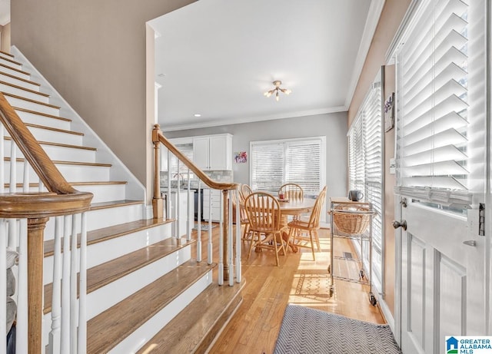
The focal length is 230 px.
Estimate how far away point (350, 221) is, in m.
2.119
